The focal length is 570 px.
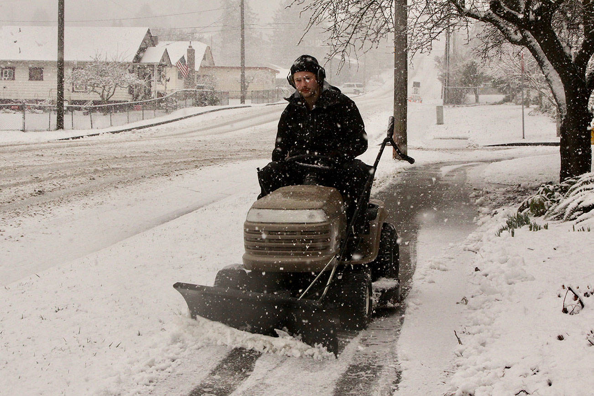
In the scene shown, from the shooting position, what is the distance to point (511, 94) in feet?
150

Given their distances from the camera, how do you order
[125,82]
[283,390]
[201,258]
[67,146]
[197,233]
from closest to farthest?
1. [283,390]
2. [201,258]
3. [197,233]
4. [67,146]
5. [125,82]

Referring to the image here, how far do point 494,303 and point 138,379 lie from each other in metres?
2.94

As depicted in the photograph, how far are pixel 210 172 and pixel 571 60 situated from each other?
8441 millimetres

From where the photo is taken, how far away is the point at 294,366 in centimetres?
401

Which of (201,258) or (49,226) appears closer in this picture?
(201,258)

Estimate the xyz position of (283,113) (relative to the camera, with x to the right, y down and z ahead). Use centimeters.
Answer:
(-12, -74, 501)

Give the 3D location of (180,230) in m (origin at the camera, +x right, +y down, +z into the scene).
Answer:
(-1.71, 0.47, 8.39)

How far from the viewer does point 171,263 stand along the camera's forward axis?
6.67 metres

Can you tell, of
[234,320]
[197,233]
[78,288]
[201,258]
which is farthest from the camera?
[197,233]

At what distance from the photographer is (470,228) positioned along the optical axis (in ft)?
26.6

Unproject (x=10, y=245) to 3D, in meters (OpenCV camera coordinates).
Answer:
(-3.99, 0.66, 7.98)

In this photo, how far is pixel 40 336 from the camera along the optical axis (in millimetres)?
4531

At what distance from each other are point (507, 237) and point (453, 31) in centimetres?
512

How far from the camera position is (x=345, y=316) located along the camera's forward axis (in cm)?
439

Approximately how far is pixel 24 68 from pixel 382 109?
3142 centimetres

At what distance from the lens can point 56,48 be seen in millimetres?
50719

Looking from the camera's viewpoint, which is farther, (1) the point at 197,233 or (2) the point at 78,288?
(1) the point at 197,233

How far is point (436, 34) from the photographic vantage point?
10.2 metres

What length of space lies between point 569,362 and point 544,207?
4.62 m

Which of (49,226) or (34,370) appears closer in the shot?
(34,370)

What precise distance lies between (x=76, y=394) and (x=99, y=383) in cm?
16

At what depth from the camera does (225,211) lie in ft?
31.4
